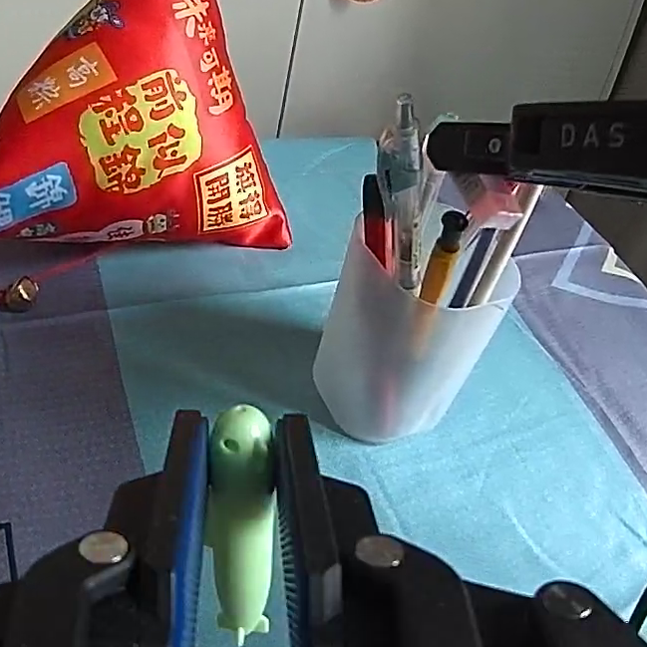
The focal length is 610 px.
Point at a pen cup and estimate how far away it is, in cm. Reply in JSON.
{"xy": [393, 362], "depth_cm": 25.0}
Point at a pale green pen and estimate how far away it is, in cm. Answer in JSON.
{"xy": [237, 532], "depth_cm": 11.9}
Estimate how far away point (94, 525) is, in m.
0.23
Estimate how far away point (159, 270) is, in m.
0.36
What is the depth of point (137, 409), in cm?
28.1
